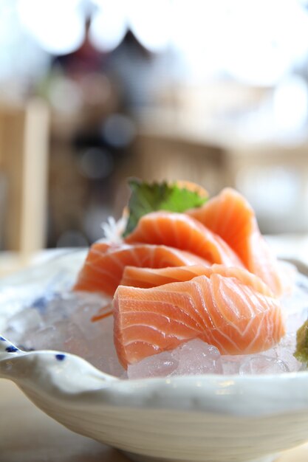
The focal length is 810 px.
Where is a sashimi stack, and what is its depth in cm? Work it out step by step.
Position in the image: (189, 281)
Edges: (78, 277), (291, 284)
Span in pixels = √((291 − 78)² + (284 − 277)²) = 213 px
Real span ≈ 8.4 cm
Distance from the camera = focal length × real span ÷ span in pixels = 810 × 8.4 ÷ 213 = 31.9 cm
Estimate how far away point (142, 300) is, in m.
0.30
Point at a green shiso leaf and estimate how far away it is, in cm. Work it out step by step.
Position in the image: (158, 200)
Edges: (128, 204), (206, 197)
Span in pixels = √((206 − 128)² + (204 − 197)²) = 78 px
Real span ≈ 4.0 cm
Distance from the camera = focal length × real span ÷ span in pixels = 810 × 4.0 ÷ 78 = 41.5 cm
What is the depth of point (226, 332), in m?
0.29
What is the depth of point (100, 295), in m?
0.36
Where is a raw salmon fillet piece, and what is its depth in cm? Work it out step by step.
Position in the image: (196, 315)
Edges: (115, 322), (279, 309)
Span in pixels = √((279 − 115)² + (322 − 309)²) = 165 px
Real span ≈ 6.0 cm
Distance from the camera = focal length × real span ÷ span in pixels = 810 × 6.0 ÷ 165 = 29.5 cm
